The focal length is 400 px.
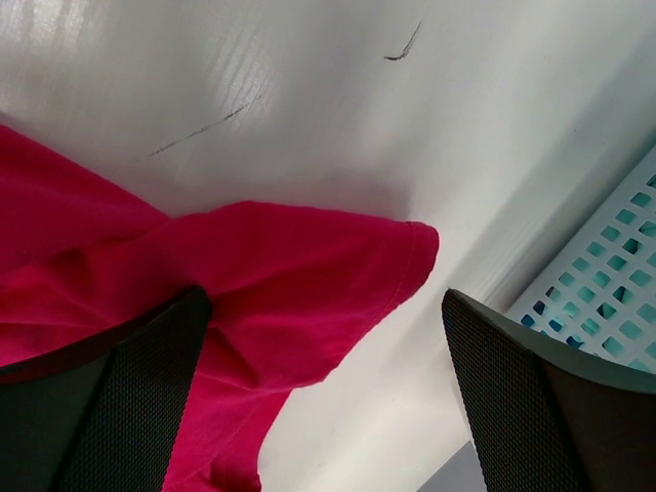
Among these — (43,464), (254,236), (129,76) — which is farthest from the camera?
(254,236)

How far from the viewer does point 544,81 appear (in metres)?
0.163

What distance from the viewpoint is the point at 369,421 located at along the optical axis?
0.892 ft

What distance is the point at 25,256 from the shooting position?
0.360ft

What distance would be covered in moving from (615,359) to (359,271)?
0.132m

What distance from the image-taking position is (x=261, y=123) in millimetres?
128

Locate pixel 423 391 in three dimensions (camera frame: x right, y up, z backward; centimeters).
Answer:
(6.5, -10.1, -27.7)

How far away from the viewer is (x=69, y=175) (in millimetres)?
111

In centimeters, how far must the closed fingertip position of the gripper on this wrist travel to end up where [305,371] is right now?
3.5

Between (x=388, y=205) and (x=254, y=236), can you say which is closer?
(x=254, y=236)

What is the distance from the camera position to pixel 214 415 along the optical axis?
180 mm

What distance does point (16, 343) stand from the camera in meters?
0.128

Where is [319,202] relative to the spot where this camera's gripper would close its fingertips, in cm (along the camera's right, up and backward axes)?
(-0.1, 3.4, -0.4)

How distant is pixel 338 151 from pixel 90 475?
115 mm

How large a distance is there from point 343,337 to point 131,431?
87mm

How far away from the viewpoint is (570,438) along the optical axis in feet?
0.230

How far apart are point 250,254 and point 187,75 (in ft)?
0.187

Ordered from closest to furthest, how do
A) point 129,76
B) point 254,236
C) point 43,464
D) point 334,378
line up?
point 43,464 < point 129,76 < point 254,236 < point 334,378

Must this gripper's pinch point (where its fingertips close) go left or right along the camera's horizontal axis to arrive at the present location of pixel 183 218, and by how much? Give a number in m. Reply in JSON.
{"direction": "left", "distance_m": 0.044}

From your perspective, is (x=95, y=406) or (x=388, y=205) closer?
(x=95, y=406)

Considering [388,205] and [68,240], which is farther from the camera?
[388,205]

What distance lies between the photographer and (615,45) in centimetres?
16.7

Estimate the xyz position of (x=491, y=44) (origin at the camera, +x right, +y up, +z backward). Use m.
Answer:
(0.059, 0.073, -0.144)

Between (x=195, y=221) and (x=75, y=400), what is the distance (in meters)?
0.067

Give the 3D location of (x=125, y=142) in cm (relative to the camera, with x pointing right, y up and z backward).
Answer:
(-5.9, 3.0, -11.6)

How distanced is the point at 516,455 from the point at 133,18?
0.459 ft

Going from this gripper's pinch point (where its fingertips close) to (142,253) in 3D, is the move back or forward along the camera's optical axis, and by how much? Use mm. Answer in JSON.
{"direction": "back", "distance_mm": 26}
